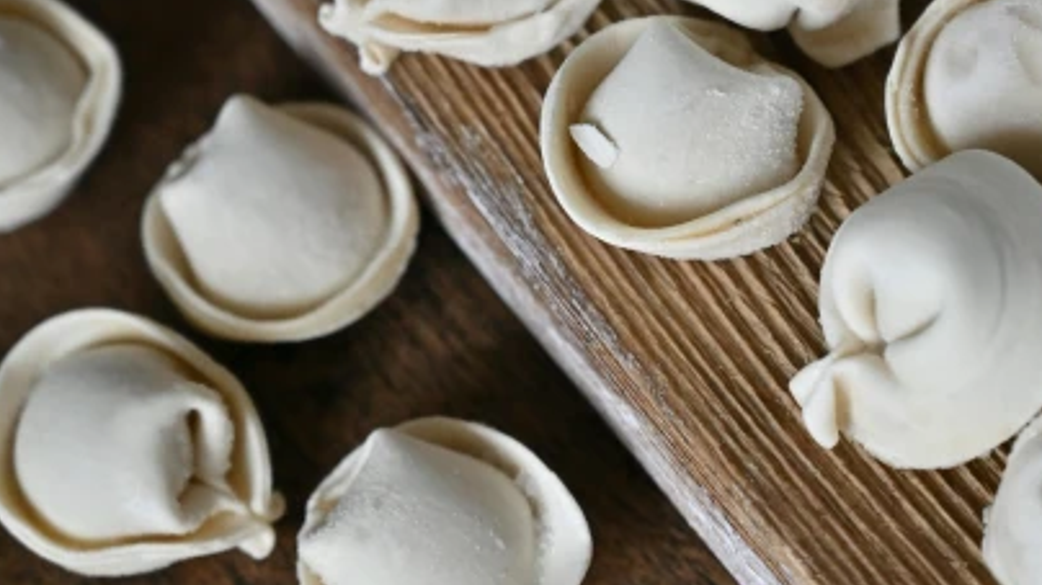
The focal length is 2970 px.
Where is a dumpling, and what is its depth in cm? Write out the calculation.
Pixel: (945, 315)
Opposite edges: (865, 449), (1027, 173)
Size in the image = sqrt((1027 - 865)**2 + (449 - 173)**2) = 320 px
Actual size ~ 3.7 cm
Depth = focal length * actual size / size in the image = 2970 * 3.7 / 320 = 34.3 cm
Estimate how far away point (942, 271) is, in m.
0.34
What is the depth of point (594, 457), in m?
0.39
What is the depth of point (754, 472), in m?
0.35
